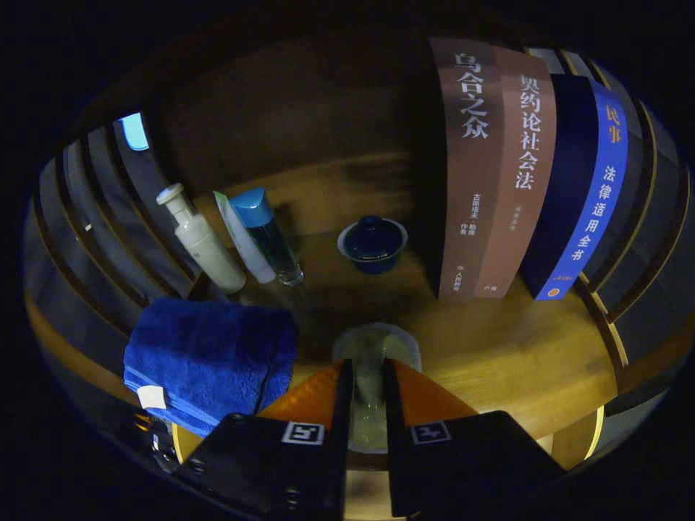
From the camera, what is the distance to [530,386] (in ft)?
0.422

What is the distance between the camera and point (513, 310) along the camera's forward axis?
7.58 inches

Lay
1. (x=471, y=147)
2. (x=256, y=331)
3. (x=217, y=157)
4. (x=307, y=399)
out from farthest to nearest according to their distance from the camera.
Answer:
(x=217, y=157) → (x=256, y=331) → (x=471, y=147) → (x=307, y=399)

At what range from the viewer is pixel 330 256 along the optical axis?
31.2 cm

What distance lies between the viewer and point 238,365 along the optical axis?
152mm

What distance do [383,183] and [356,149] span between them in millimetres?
63

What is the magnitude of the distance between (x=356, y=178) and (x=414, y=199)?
84mm

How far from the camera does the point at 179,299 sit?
0.207 meters

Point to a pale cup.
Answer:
[374,354]

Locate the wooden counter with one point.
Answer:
[515,354]

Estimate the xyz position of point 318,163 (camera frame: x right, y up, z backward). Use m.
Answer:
(-0.039, 0.139, -0.274)

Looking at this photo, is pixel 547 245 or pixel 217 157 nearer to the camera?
pixel 547 245

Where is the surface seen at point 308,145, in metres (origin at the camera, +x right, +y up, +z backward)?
(-0.051, 0.161, -0.256)

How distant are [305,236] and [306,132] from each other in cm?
17.8

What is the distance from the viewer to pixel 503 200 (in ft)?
0.414

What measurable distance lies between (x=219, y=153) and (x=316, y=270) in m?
0.234

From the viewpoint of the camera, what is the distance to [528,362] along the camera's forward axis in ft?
0.483

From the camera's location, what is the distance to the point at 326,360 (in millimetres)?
203

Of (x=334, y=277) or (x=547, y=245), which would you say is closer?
(x=547, y=245)
